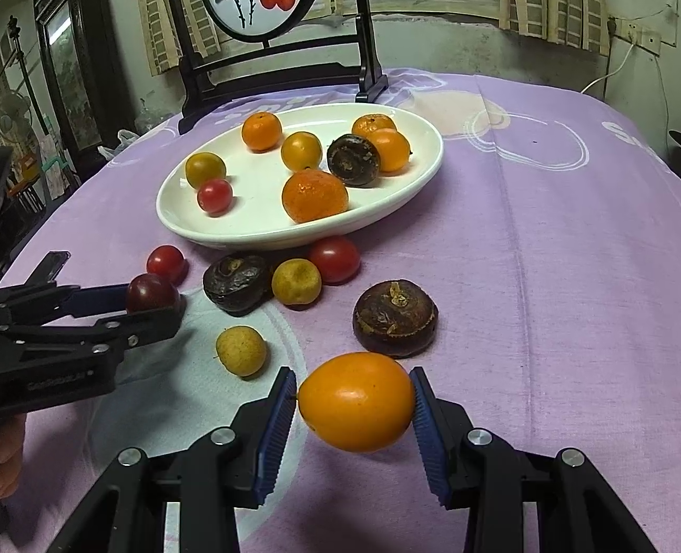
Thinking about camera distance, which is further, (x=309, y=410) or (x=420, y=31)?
(x=420, y=31)

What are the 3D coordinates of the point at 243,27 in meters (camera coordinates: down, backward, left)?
(-0.435, -0.423, 0.171)

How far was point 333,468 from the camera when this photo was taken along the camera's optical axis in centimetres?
12.2

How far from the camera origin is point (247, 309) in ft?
0.632

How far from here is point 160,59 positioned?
2.797ft

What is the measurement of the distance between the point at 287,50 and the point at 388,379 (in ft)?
1.720

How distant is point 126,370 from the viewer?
0.172 metres

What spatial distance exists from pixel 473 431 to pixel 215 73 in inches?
57.66

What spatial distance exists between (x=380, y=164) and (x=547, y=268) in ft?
0.499

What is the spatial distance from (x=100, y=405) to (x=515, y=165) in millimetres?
380

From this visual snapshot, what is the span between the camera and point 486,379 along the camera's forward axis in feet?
0.458

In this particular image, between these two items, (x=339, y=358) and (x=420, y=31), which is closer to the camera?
(x=339, y=358)

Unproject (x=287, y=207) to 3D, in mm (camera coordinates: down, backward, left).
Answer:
(-45, -210, 35)

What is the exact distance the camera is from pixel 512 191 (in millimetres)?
232

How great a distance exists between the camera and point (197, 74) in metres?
0.491

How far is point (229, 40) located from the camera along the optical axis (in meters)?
0.962

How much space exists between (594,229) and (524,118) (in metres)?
0.216

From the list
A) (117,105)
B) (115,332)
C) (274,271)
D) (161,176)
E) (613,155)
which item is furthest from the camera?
(117,105)

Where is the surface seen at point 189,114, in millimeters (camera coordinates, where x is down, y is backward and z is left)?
(-311, -516, 290)

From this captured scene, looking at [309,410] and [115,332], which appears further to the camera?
[115,332]

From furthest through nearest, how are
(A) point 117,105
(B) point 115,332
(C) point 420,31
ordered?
(A) point 117,105
(C) point 420,31
(B) point 115,332

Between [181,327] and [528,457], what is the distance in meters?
0.198

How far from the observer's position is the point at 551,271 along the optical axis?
0.173m
